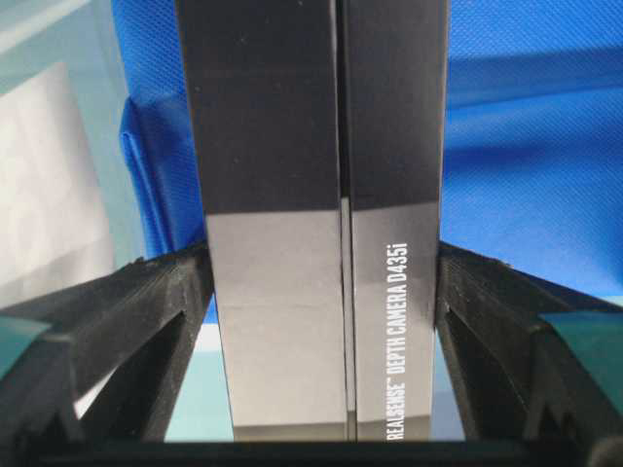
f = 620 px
- What is the depth separation between the spot at (x=198, y=132) and the spot at (x=202, y=399), the farther of the two?
1. 179 millimeters
2. 115 millimeters
- 1
- What distance is the spot at (x=391, y=230) from the camera at?
1. 24 millimeters
2. 141 millimeters
3. 78 millimeters
4. 43 millimeters
- 2
- Not the pixel distance, the real one: how far is the spot at (x=224, y=193) from the spot at (x=391, y=230)?
1. 70 millimeters
2. 39 millimeters
- 2
